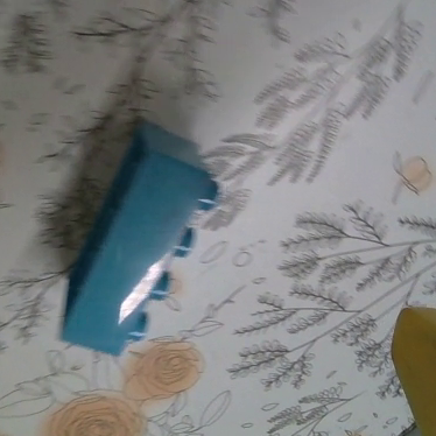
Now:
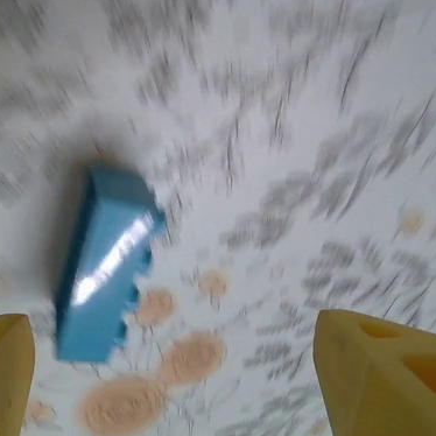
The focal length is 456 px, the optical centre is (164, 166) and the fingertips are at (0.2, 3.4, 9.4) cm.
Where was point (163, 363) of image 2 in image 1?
[125, 378]
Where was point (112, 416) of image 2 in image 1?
out of view
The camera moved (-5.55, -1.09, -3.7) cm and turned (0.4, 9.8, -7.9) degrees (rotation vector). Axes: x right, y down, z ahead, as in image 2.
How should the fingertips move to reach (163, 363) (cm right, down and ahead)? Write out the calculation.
Match in image 1: (125, 378)
Lens distortion: small
With the camera's turn undone = (125, 378) rotated by (-0.4, -9.8, 7.9) degrees = (14, 376)
Shift in x = 14 − 163 = -149 px
Pixels from centre = 14 − 164 = -150 px
Depth = (focal length × move right − pixels from centre × move ahead) / shift = (456 × (-5.55) − (-150) × (-3.7)) / (-149) = (-2530.8 − 555) / (-149) = -3085.8 / (-149) = 20.7 cm
Right of the camera = (x − centre x) × depth / focal length = (163 − 164) × 20.7 / 456 = 0.0 cm
Down from the camera = (y − centre y) × depth / focal length = (363 − 166) × 20.7 / 456 = 8.9 cm
Offset = (right, down, depth) − fingertips = (0.0, 8.9, 20.7) − (0.2, 3.4, 9.4) = (-0.2, 5.5, 11.3) cm
If I closed now, would that point be between the fingertips? no
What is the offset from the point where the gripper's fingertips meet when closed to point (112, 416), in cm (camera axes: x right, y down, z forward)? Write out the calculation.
Match in image 1: out of view, so can't triangulate
Estimated depth ≈ 21.4 cm
Right of the camera ≈ -2.5 cm
Down from the camera ≈ 11.9 cm
Offset = (right, down, depth) − fingertips = (-2.5, 11.9, 21.4) − (0.2, 3.4, 9.4) = (-2.7, 8.5, 12.0) cm
If I closed now, would that point be between the fingertips? no
